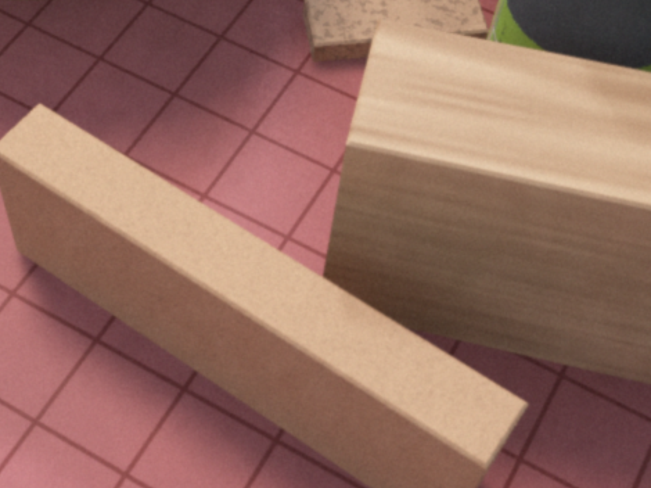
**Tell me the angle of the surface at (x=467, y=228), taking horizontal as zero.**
90°.

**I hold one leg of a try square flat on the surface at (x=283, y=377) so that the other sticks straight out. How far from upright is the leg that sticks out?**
90°.

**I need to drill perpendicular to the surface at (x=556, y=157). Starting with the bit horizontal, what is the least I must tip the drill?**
90°.

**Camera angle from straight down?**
33°.

